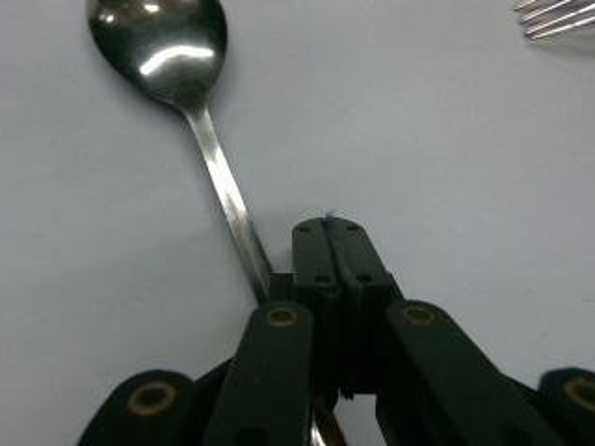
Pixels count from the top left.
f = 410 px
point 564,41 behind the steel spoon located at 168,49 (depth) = 4 cm
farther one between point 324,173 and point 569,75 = Point 569,75
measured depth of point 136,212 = 10 cm
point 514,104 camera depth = 14 cm
